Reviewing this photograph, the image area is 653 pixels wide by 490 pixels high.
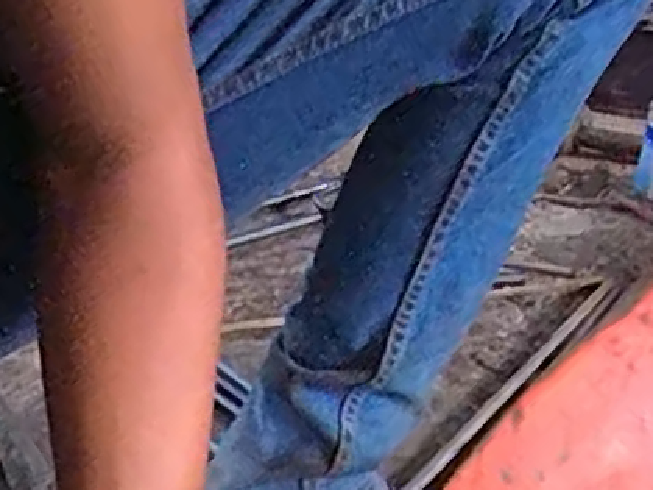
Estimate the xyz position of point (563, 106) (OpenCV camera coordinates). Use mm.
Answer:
(139, -81, 520)

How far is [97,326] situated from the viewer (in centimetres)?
34.8

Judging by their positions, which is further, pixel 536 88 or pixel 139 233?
pixel 536 88

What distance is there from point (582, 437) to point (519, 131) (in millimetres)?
426

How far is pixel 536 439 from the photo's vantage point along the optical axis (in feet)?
0.36

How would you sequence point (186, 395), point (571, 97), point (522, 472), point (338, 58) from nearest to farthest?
point (522, 472) < point (186, 395) < point (338, 58) < point (571, 97)

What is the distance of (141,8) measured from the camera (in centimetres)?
32.4

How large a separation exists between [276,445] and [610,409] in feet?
1.56

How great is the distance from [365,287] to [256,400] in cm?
10.1

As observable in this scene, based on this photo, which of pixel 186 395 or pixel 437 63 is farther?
pixel 437 63

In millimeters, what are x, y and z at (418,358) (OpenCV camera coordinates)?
(57, 71, 558)

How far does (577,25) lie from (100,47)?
0.28 m

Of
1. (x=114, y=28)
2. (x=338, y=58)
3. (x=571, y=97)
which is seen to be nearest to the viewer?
(x=114, y=28)

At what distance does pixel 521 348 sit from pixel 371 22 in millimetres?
559

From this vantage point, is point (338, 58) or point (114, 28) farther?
point (338, 58)

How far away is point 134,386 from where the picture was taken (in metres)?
0.35

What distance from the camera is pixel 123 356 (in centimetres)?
34.7

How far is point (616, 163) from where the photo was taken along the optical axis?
1354 mm

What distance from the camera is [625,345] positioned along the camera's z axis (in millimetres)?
98

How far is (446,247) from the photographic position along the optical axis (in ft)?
1.72

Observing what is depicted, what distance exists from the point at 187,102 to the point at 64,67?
0.06m

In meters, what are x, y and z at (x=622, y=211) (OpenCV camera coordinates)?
(0.409, -0.046, 1.222)

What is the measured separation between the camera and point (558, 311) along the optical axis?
100.1 cm
